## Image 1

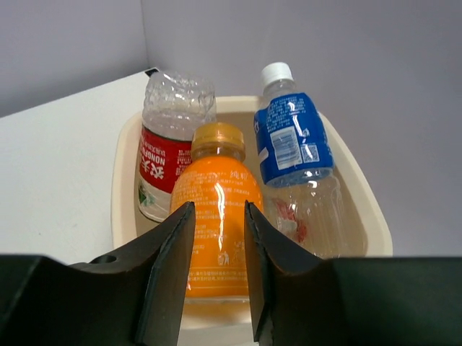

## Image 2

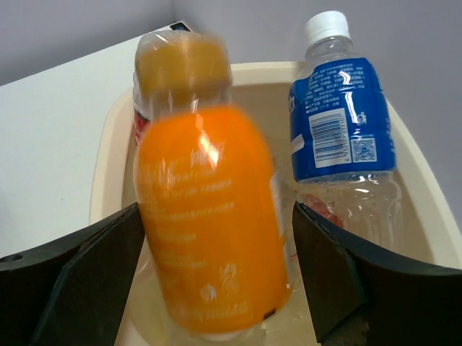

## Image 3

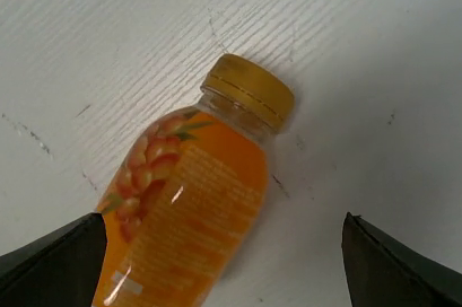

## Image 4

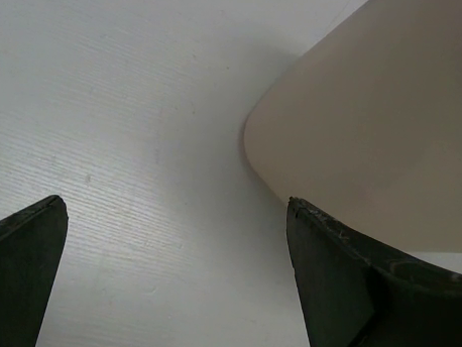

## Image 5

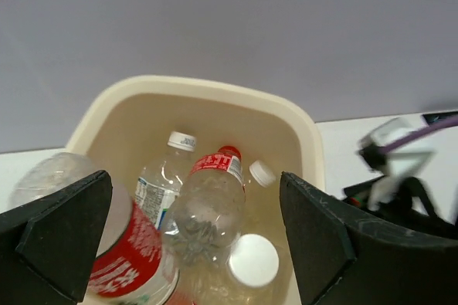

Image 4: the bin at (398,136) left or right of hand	right
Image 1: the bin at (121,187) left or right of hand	left
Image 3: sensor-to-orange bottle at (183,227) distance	17.3 centimetres
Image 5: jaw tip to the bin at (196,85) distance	14.8 centimetres
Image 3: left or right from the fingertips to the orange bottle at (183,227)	left
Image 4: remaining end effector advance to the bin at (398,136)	8.4 centimetres
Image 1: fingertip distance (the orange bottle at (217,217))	0.8 centimetres
